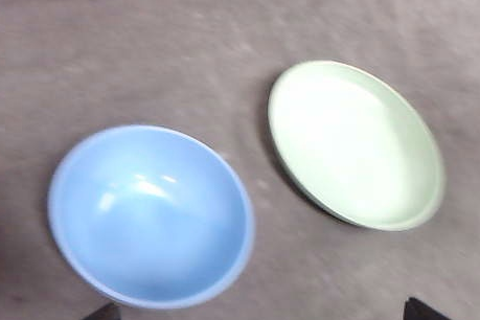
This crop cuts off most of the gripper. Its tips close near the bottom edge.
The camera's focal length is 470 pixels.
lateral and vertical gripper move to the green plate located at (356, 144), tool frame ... 98 millimeters right, 52 millimeters down
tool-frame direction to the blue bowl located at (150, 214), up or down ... down
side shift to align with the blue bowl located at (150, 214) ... 90 millimeters left
